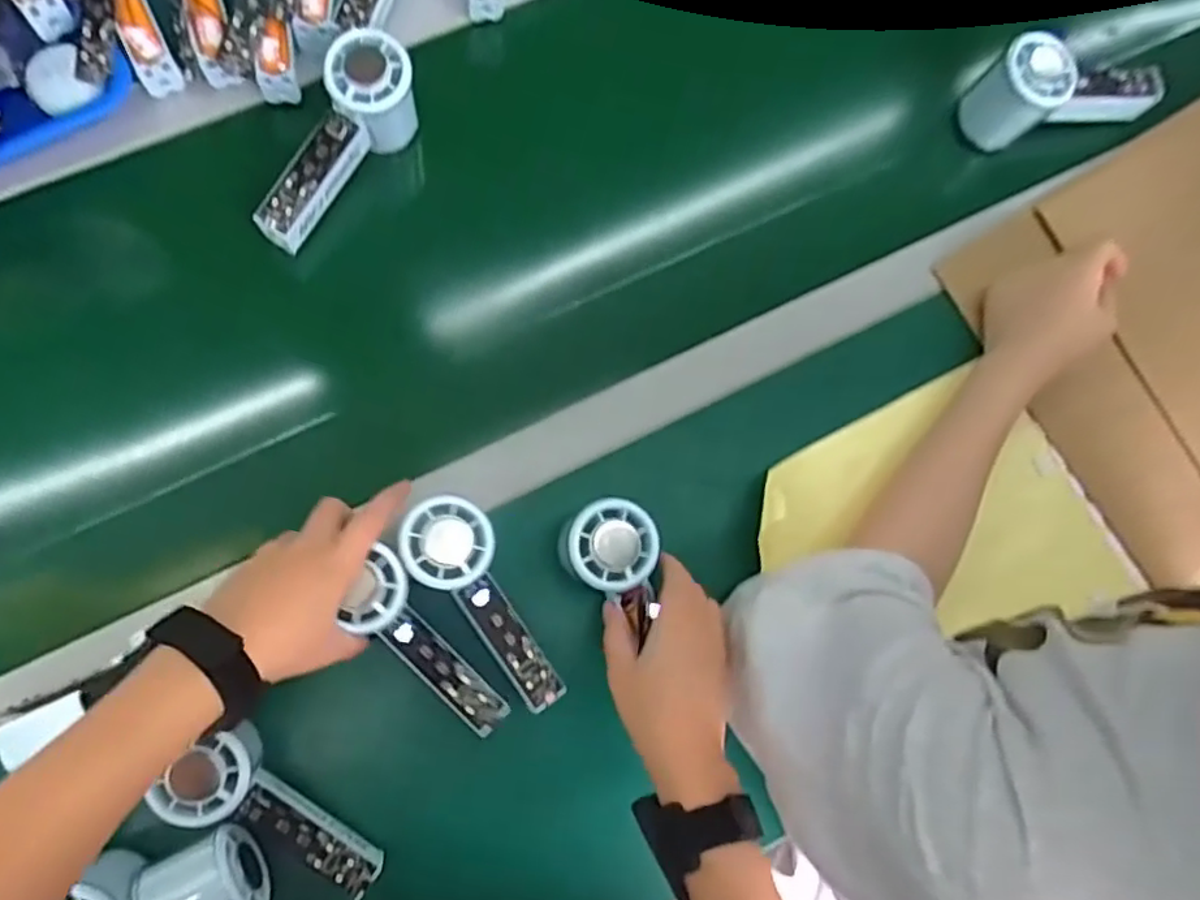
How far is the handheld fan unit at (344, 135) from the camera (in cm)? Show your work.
Edges: (388, 33), (289, 255)
Physical span ≈ 16.9 cm
Span in the image = √((388 - 289)² + (255 - 33)²) = 243 px
Focal length ≈ 750 px
Depth = focal length · physical span / span in the image = 750 · 16.9 / 243 = 52.2 cm
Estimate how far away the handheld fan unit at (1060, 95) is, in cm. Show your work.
Edges: (955, 116), (1159, 70)
Physical span ≈ 16.0 cm
Span in the image = √((1159 - 955)² + (116 - 70)²) = 209 px
Depth = focal length · physical span / span in the image = 750 · 16.0 / 209 = 57.4 cm
